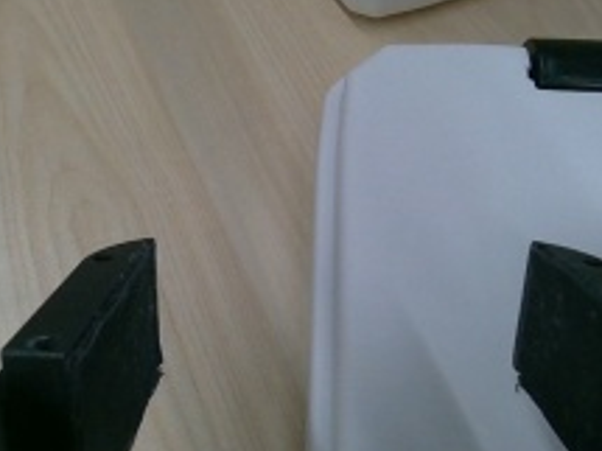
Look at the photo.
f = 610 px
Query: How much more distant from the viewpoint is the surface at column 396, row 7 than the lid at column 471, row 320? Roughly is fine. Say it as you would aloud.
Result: Seven centimetres.
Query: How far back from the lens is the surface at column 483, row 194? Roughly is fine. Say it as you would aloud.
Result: Fifteen centimetres.
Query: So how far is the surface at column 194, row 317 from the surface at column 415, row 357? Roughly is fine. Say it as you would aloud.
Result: Six centimetres.
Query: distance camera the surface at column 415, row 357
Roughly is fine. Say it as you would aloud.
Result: Thirteen centimetres.
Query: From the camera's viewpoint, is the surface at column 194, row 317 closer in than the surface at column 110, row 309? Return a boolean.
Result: False
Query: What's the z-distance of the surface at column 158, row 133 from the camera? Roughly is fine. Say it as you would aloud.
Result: Nineteen centimetres.
